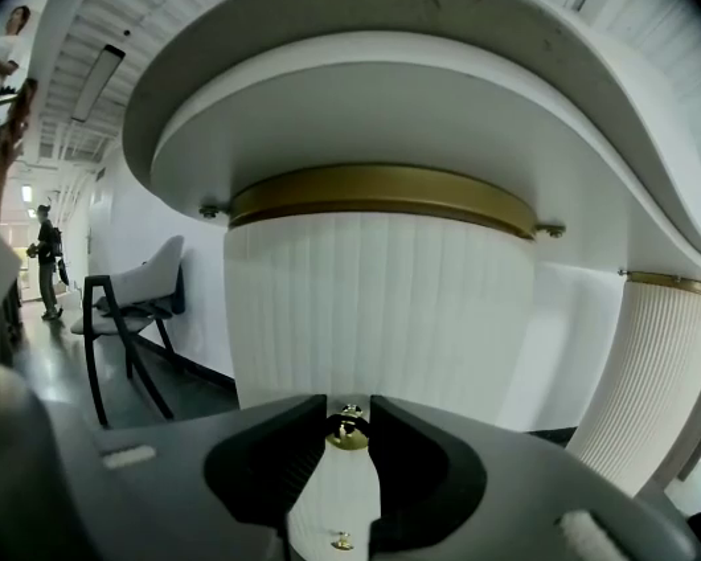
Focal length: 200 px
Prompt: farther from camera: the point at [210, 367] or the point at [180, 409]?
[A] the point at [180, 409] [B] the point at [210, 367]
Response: B

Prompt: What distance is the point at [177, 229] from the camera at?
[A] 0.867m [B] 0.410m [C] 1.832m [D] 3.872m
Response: A

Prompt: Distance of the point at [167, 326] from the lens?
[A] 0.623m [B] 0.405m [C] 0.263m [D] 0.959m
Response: D

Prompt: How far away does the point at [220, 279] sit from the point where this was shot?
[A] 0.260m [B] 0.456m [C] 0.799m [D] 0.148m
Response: C

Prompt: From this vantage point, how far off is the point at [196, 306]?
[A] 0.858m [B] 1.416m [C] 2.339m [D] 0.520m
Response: A

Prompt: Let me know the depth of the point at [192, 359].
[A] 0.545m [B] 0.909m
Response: B

